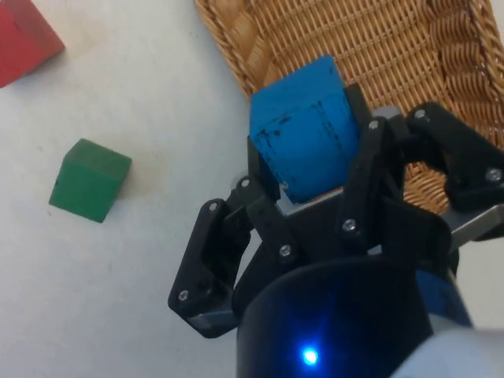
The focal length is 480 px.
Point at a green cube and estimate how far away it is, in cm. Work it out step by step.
Position in the image: (93, 171)
Opposite edges: (75, 214), (103, 147)
Apparent size = √((103 − 75)² + (214 − 147)²) = 73 px
True size ≈ 6.6 cm
Depth = focal length × true size / apparent size = 480 × 6.6 / 73 = 43.4 cm
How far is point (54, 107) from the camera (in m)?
0.436
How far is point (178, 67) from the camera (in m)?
0.422
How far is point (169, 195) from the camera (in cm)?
47.8
